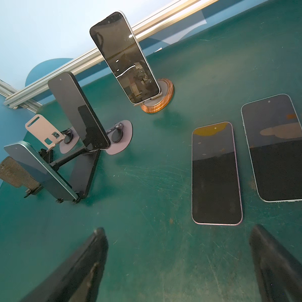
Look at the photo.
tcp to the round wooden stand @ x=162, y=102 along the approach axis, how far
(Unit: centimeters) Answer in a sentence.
Depth-wise, along the approach, the round wooden stand @ x=162, y=102 lies in front of the fingers by 31.0 centimeters.
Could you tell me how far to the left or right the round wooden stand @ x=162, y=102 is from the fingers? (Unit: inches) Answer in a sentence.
The lateral move that lines the hand up with the round wooden stand @ x=162, y=102 is 0.9 inches left.
